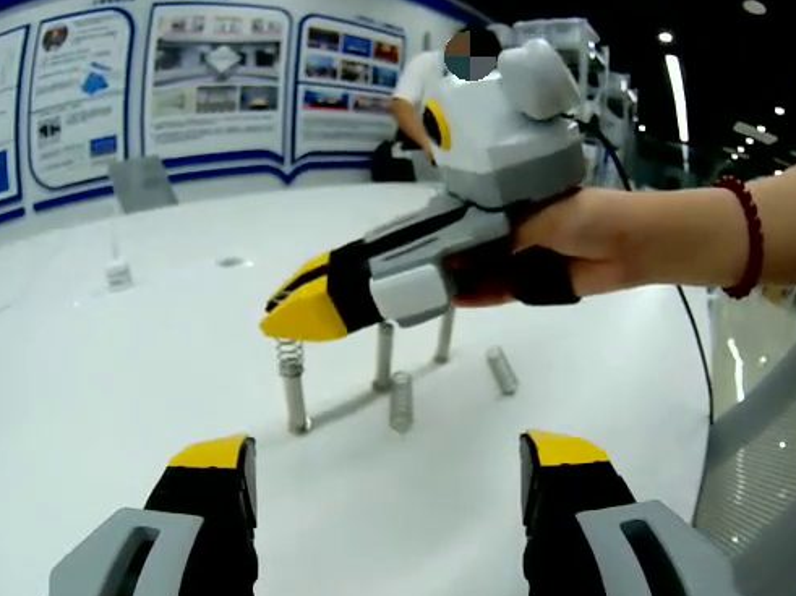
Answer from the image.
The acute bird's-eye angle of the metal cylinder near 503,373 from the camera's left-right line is 84 degrees.
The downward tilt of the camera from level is 26 degrees.
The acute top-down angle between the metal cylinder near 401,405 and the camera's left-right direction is 88 degrees.
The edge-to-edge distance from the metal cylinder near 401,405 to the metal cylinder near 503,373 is 7.4cm.
